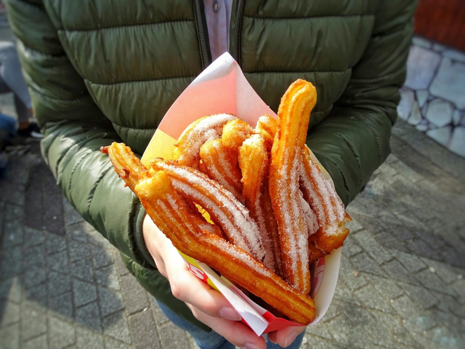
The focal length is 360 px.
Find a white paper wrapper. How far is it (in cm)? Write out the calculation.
Position in the image: (248, 108)
Edges: (200, 76), (288, 325)
Size in the image = √((288 − 200)² + (325 − 76)²) = 264 px
Physical size ≈ 21.0 cm
Distance from the camera = focal length × physical size / size in the image = 360 × 21.0 / 264 = 28.6 cm
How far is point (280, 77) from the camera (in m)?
0.363
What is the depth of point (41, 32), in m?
0.336
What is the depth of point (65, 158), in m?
0.379
